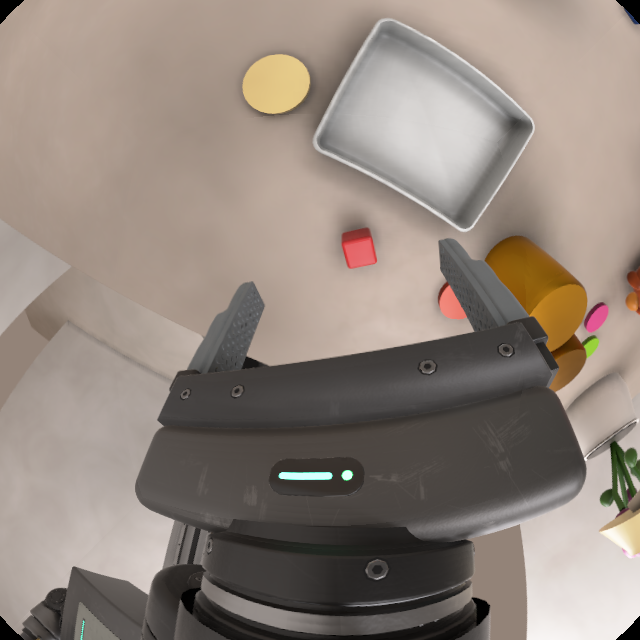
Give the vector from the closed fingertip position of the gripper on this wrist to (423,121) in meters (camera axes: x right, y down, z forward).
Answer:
(0.065, -0.126, 0.002)

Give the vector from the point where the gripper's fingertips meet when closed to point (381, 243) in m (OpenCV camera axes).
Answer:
(0.041, -0.042, 0.077)

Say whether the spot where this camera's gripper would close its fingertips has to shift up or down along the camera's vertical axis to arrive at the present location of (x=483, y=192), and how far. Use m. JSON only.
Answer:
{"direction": "up", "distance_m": 0.077}

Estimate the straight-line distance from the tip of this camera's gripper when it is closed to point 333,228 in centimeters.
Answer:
9.0

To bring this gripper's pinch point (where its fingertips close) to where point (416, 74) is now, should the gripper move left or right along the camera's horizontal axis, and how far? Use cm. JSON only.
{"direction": "right", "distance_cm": 5.8}

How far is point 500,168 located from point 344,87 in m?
0.135

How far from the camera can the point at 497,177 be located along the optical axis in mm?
153

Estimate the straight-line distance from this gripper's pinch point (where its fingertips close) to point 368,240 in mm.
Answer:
66

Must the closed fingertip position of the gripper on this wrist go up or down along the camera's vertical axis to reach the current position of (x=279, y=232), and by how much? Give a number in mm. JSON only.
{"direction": "up", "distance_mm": 52}

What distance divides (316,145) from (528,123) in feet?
0.561

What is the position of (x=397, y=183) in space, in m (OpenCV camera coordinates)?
(0.062, -0.110, 0.185)

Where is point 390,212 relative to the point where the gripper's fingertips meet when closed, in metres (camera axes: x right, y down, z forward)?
(0.046, -0.065, 0.057)

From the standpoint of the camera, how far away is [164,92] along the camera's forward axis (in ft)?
0.458

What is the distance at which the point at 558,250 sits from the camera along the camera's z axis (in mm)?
198

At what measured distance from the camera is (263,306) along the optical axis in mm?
165

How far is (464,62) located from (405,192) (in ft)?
0.380

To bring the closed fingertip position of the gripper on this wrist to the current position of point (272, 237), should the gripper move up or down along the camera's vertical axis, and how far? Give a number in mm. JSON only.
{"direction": "up", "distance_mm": 49}

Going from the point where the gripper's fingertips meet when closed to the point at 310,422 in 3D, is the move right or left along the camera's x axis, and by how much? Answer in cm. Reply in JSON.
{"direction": "left", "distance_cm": 1.7}

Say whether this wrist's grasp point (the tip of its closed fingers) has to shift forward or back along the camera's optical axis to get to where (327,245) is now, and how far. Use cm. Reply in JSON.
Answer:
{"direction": "forward", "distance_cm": 8.3}

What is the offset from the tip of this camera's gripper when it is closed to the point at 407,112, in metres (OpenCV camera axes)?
(0.052, -0.131, -0.001)
